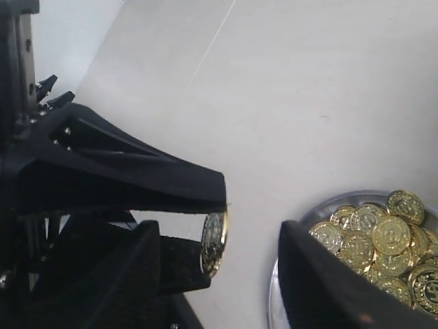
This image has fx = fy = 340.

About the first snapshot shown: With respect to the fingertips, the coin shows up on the right side of the frame.
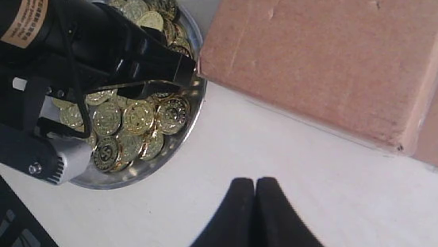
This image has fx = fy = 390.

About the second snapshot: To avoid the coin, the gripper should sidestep right.
